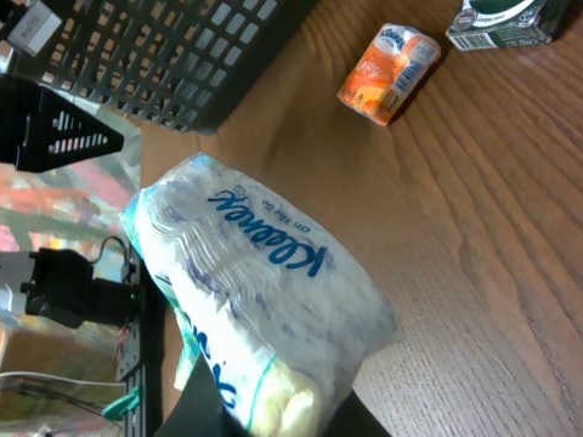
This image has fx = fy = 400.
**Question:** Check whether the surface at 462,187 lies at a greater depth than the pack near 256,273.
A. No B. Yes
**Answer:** B. Yes

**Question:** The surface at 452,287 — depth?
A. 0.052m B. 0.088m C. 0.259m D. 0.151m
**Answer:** C. 0.259m

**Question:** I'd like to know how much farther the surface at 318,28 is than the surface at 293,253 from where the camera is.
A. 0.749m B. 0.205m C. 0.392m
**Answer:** C. 0.392m

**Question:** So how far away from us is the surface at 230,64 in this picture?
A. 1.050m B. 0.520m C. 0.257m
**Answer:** B. 0.520m

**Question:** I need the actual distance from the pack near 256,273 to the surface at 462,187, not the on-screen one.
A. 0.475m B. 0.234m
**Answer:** B. 0.234m

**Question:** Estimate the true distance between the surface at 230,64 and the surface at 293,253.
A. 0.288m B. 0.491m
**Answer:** B. 0.491m

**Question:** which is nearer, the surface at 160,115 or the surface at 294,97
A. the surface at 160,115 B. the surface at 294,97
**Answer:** B. the surface at 294,97

